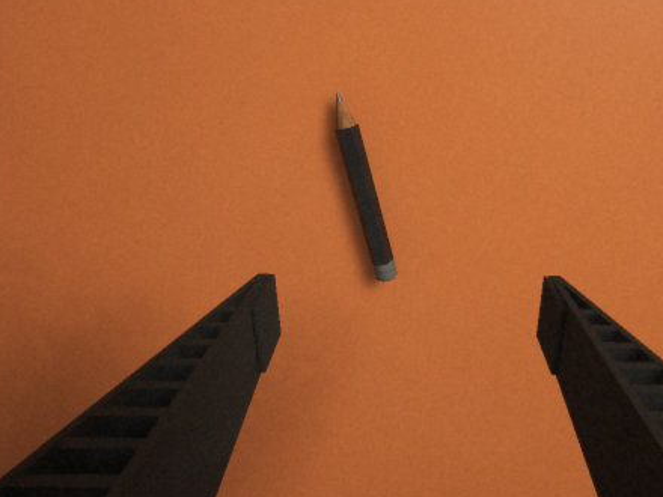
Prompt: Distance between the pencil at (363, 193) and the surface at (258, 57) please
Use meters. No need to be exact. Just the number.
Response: 0.07

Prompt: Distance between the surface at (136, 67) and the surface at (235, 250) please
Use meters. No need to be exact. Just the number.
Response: 0.09

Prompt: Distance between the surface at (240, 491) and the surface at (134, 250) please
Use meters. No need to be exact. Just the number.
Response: 0.15

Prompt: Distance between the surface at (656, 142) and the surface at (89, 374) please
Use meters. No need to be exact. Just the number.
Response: 0.30

